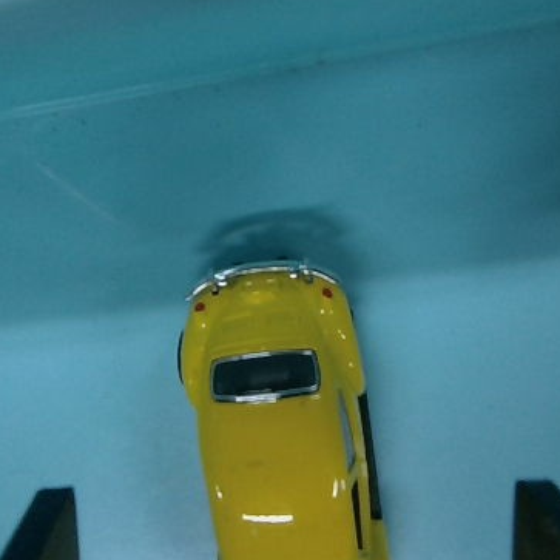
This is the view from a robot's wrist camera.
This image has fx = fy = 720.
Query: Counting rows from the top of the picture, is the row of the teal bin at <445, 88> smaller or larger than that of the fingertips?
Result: The row number is smaller for the teal bin at <445, 88>.
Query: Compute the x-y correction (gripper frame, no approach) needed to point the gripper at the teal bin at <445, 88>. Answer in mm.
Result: Go 40 millimeters right and 94 millimeters up.
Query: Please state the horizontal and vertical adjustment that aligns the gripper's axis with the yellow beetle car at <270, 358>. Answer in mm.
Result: Move 4 millimeters left and 29 millimeters up.
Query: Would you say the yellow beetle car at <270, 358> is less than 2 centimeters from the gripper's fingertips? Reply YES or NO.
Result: NO
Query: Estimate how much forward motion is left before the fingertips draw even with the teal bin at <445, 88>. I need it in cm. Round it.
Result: 3 centimeters from the fingertips.
